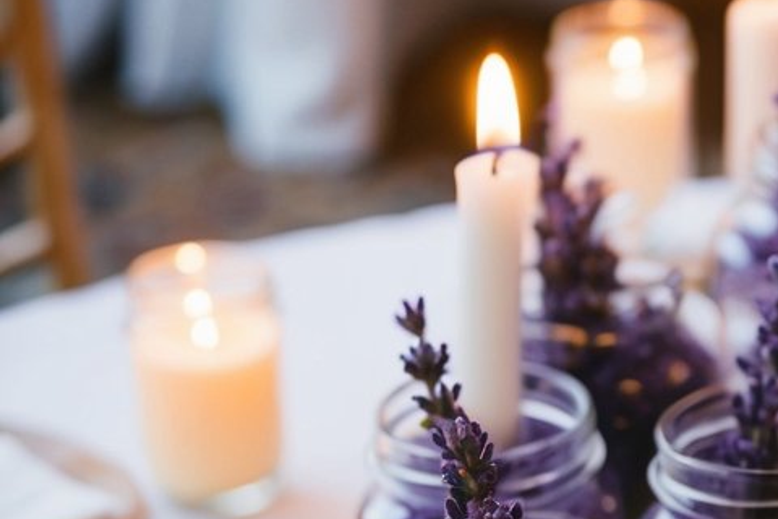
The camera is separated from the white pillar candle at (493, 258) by 1.02 m.
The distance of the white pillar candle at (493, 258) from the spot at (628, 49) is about 0.46 m.
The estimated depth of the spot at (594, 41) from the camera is 1.48 m.
